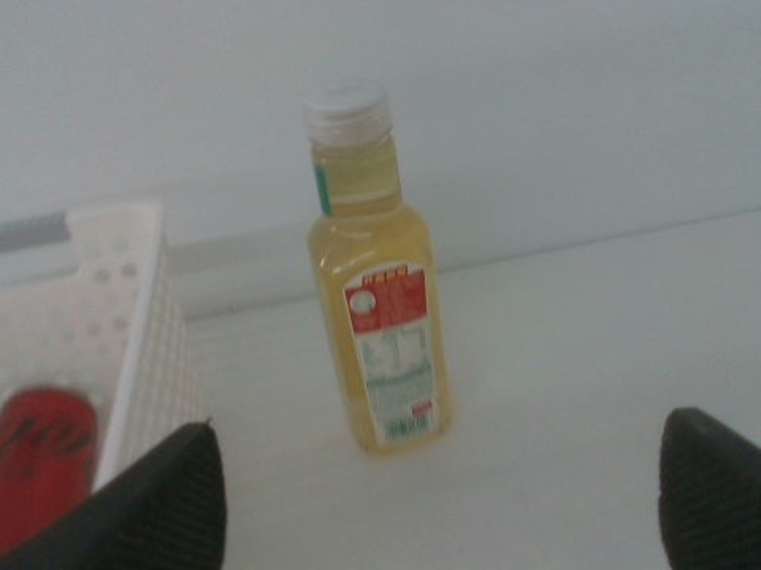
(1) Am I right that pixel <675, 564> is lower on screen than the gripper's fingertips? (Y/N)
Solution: Y.
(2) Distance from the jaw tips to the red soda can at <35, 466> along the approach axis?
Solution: 22.0 centimeters ahead.
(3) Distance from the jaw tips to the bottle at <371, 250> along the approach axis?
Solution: 23.8 centimeters ahead.
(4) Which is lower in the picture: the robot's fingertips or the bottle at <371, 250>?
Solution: The robot's fingertips are lower in the picture.
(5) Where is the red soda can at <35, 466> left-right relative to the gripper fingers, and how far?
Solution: It's 20.5 centimeters left.
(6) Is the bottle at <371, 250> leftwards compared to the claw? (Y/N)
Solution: Y
